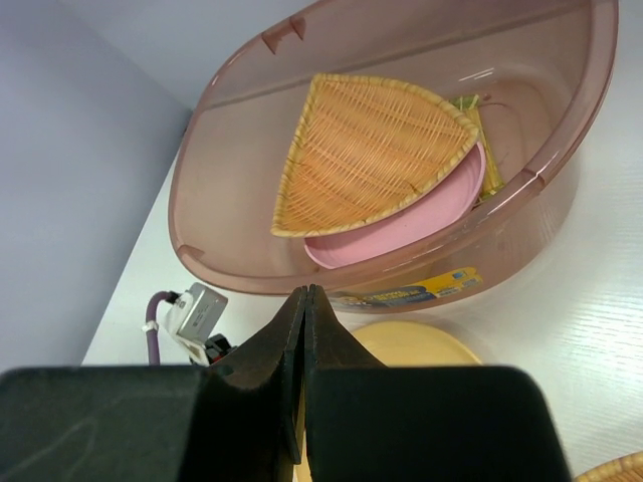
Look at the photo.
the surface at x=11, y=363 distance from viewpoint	661mm
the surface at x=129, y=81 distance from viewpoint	796mm
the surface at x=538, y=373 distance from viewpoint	305mm
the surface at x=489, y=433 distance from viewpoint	30mm
